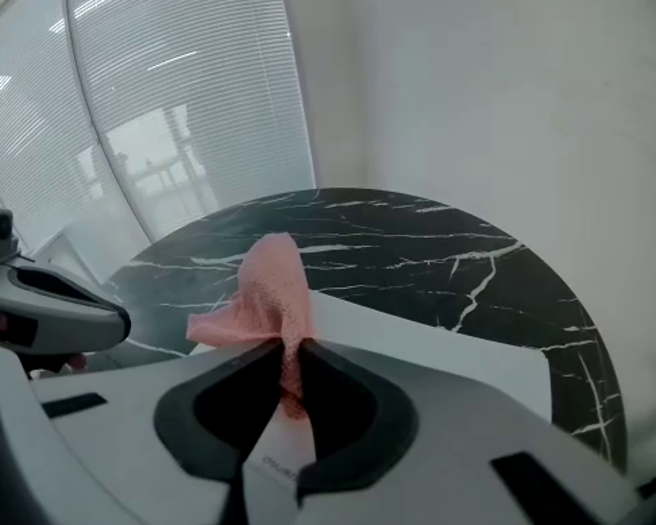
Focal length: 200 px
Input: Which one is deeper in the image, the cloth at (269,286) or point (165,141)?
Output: point (165,141)
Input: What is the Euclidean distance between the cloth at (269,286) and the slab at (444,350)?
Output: 0.118m
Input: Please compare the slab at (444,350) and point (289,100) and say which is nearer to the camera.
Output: the slab at (444,350)
